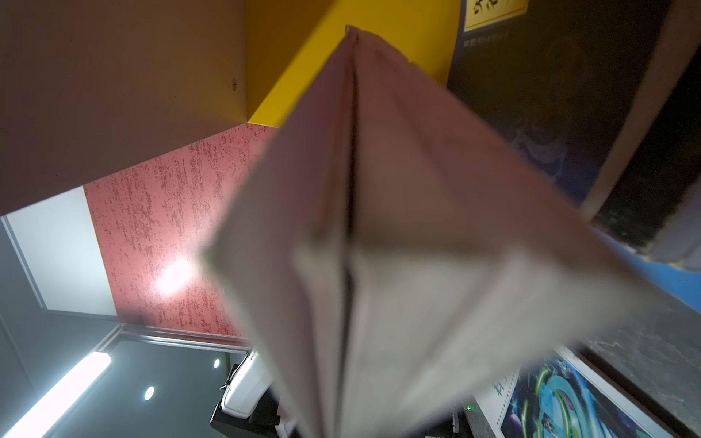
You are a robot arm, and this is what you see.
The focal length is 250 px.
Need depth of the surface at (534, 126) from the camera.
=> 13.4 cm
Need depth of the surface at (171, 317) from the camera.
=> 79.8 cm
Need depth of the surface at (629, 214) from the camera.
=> 9.5 cm
